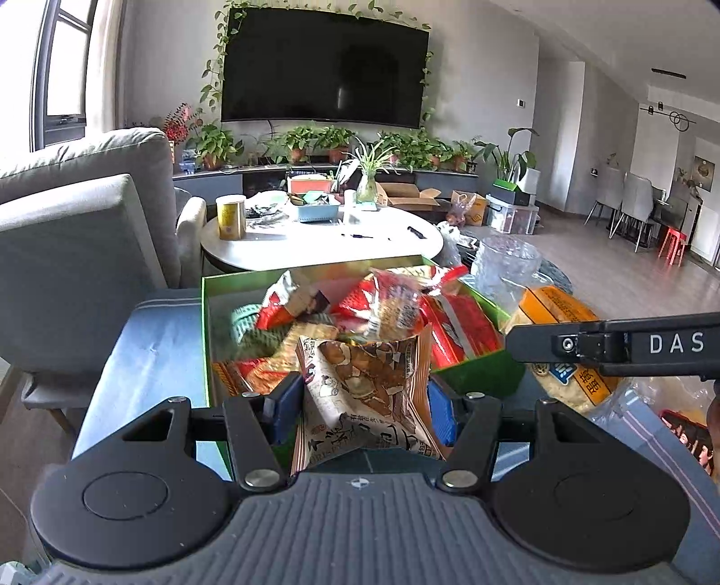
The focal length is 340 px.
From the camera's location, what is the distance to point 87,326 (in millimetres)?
474

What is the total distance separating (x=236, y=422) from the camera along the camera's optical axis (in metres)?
0.084

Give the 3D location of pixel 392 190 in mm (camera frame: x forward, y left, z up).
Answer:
(2313, -225, 793)

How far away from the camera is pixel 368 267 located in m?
0.392

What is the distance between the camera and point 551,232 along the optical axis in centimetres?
290.6

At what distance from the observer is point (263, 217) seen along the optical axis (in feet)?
3.194

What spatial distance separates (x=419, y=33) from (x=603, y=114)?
116.65 inches

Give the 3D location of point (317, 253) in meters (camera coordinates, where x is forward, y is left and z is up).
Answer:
(0.808, 0.104, 0.117)

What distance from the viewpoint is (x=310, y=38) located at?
1.818 m

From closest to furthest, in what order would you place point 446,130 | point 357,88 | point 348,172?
point 348,172 < point 357,88 < point 446,130

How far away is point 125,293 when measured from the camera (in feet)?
1.489

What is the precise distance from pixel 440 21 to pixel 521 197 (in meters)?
1.660

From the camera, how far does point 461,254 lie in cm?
105.4

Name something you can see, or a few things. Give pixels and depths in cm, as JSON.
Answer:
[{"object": "green box", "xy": [477, 373], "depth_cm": 24.4}, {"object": "grey sofa", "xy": [81, 234], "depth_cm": 32.9}, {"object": "dark screen", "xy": [323, 67], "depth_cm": 197.0}, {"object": "crumpled brown packet", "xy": [360, 395], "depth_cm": 13.8}]

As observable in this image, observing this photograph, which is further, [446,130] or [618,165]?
[618,165]

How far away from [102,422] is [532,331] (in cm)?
32.0

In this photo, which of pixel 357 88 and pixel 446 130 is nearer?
pixel 357 88

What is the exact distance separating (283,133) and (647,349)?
243.3 centimetres
